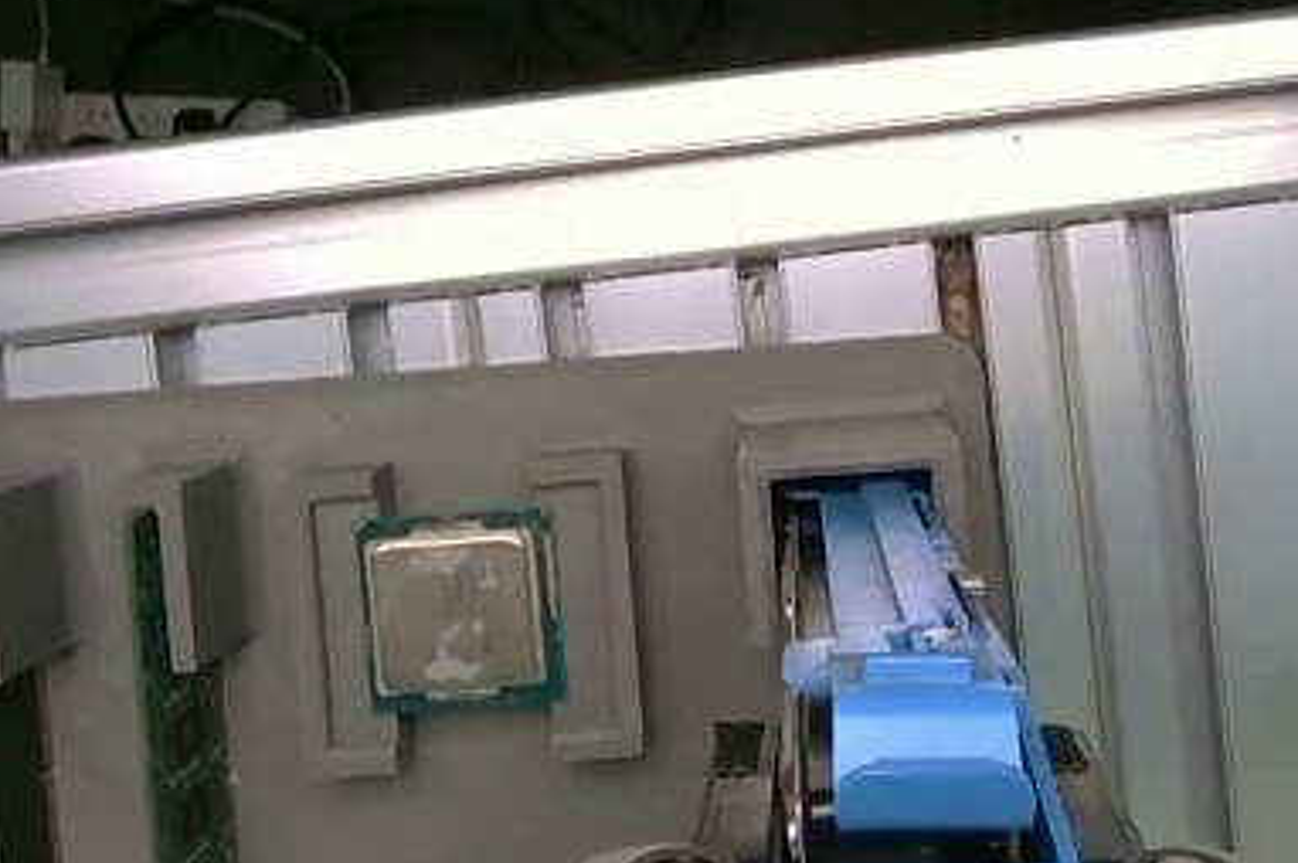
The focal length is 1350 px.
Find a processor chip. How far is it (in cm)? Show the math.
Pixel: (457, 586)
Edges: (455, 519), (468, 702)
Apparent span = sqrt((468 - 455)^2 + (702 - 519)^2) = 183 px
Real span ≈ 3.5 cm
Distance from the camera = focal length * real span / apparent span = 1350 * 3.5 / 183 = 25.8 cm
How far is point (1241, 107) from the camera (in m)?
0.27
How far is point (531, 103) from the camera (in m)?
0.27
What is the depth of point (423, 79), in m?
1.09
